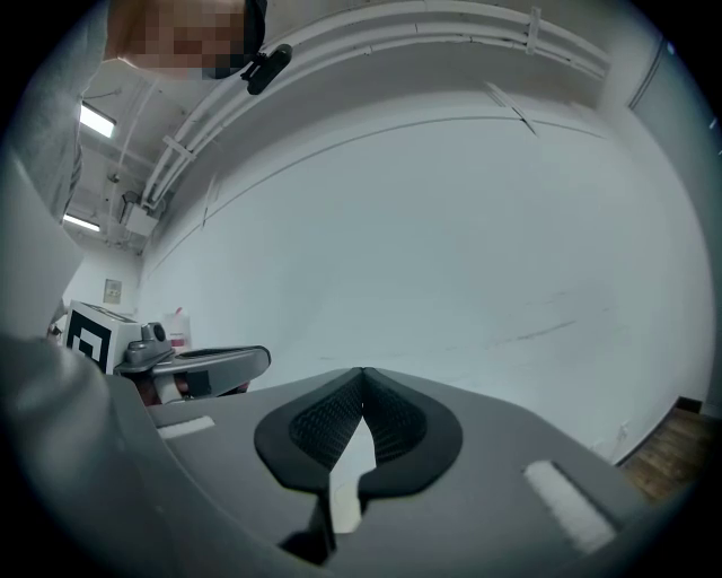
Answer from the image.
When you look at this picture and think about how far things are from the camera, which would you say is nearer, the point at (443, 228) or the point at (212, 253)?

point at (443, 228)

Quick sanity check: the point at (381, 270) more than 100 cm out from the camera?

Nope.

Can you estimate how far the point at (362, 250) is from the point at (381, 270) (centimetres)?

11.5

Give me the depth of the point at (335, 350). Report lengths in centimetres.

62.1

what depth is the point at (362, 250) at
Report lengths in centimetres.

66.0

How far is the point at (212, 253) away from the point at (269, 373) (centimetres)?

98.9

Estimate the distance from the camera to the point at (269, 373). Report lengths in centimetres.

69.3

